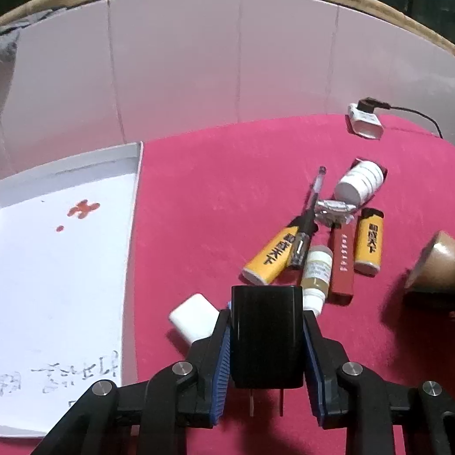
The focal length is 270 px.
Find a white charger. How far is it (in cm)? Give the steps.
Position in the image: (192, 319)
Endpoints: (179, 333), (212, 305)
Size in the image = √((212 - 179)² + (333 - 305)²) = 43 px
Physical size ≈ 2.6 cm
Distance from the camera = focal length · physical size / size in the image = 270 · 2.6 / 43 = 16.3 cm
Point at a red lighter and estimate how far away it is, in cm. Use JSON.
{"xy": [341, 261], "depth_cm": 20.1}
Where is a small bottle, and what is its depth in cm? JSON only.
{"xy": [317, 275], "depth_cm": 18.4}
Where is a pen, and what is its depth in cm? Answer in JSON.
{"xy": [310, 205], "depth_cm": 23.6}
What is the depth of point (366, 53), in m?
0.42
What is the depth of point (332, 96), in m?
0.47
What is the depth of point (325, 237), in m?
0.24
